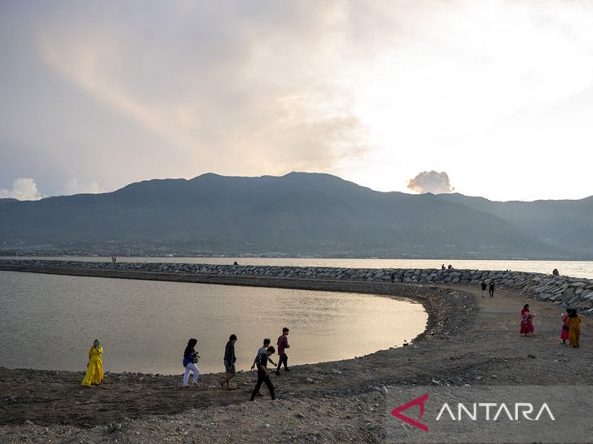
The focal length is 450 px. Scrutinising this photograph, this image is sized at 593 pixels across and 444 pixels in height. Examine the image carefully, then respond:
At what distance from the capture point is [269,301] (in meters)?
44.1

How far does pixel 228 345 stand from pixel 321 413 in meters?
4.06

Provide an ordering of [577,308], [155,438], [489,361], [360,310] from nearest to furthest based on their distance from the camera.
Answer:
[155,438]
[489,361]
[577,308]
[360,310]

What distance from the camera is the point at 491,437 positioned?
9802 mm

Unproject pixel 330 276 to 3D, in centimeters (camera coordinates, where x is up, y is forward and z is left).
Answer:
(-824, 6697, -506)

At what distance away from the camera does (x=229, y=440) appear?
905cm

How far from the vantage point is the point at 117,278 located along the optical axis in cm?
7698

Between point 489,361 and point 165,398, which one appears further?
point 489,361

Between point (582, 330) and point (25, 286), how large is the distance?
6149cm

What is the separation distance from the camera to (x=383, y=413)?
10.9 meters

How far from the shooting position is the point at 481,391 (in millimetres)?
12775

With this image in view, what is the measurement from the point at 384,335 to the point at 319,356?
292 inches

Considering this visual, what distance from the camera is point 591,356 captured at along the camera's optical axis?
17.0 m

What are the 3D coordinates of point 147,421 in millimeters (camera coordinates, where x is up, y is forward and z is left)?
(-4337, 9669, 3244)

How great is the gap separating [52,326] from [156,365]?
13.3 metres

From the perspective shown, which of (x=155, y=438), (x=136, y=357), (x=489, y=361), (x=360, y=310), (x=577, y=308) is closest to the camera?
(x=155, y=438)

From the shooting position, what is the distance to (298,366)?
16847 mm

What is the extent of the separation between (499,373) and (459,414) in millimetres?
4136

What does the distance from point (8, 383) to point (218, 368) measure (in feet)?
24.4

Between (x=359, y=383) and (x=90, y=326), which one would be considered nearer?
(x=359, y=383)

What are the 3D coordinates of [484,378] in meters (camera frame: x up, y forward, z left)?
(-4.83, 13.95, -5.75)

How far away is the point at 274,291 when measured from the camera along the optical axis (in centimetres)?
5516

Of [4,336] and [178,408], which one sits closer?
[178,408]
